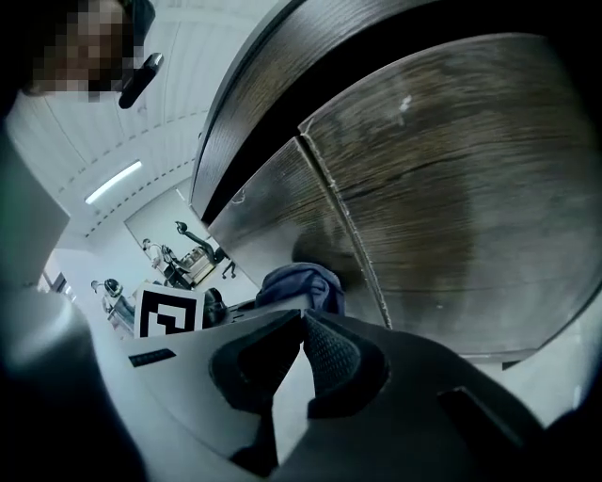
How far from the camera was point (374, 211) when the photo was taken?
0.358 ft

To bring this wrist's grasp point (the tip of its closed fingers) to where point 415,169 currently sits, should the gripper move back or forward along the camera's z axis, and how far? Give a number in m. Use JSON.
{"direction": "back", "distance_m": 0.032}

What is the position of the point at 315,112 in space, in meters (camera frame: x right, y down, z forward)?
(0.009, -0.091, 0.082)

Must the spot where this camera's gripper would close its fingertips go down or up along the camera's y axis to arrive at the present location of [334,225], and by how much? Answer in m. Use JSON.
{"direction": "up", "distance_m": 0.067}

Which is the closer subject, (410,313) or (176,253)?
(410,313)

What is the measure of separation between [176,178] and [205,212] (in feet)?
14.679

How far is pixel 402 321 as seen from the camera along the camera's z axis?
184 millimetres

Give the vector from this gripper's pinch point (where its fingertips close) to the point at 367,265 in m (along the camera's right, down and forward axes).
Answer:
(0.078, -0.024, 0.045)

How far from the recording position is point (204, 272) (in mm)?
2973

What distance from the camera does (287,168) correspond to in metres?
0.126

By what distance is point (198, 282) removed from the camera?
2831mm

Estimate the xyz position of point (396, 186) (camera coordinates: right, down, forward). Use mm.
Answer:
(66, -37, 88)

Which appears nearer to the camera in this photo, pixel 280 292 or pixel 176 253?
pixel 280 292

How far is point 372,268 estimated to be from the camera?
0.151 m

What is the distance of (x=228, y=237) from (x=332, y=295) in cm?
26.0

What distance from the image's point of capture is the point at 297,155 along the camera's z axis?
112mm

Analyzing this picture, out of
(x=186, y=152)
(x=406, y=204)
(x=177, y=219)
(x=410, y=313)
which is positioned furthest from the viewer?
(x=177, y=219)

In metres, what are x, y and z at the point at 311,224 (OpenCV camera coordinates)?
(0.009, -0.016, 0.155)

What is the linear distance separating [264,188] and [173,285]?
3763mm

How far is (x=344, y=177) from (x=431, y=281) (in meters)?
0.138

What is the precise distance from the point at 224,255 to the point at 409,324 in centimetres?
223.1

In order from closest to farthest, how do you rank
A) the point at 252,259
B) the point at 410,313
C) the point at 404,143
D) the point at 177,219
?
the point at 404,143
the point at 410,313
the point at 252,259
the point at 177,219

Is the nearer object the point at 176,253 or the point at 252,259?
the point at 252,259

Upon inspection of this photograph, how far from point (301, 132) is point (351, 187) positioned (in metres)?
0.060

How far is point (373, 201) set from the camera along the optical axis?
0.105 metres

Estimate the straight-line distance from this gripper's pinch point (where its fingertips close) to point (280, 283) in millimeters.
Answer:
78

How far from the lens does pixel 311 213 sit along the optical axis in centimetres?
14.5
